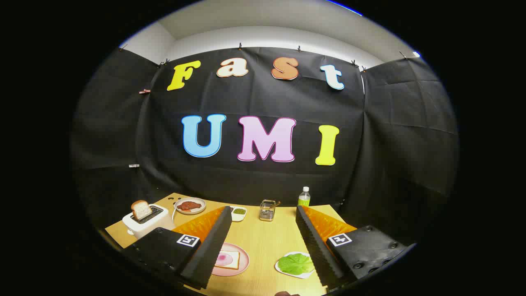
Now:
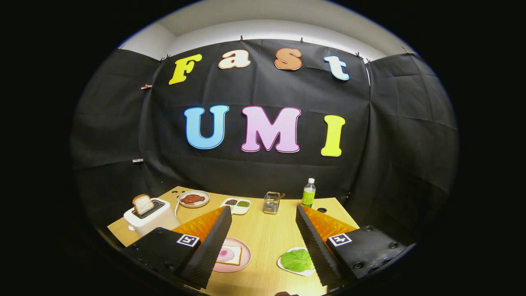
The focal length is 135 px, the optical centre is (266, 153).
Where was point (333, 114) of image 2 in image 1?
[327, 123]
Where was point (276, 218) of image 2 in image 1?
[272, 224]
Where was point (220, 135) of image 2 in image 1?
[217, 144]
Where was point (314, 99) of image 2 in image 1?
[309, 109]
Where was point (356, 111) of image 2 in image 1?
[350, 120]
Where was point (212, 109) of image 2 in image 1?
[209, 118]
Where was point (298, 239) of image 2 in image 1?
[295, 244]
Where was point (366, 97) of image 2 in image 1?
[360, 106]
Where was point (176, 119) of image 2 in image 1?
[173, 126]
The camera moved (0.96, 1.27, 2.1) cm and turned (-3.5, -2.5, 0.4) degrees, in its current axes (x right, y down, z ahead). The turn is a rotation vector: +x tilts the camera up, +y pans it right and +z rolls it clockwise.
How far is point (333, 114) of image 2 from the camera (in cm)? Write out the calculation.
Match in image 1: (327, 123)
Lens distortion: too large to triangulate
Depth ~ 79.5 cm
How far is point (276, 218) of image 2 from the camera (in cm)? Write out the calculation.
Match in image 1: (272, 224)
Lens distortion: too large to triangulate
Depth ~ 59.5 cm
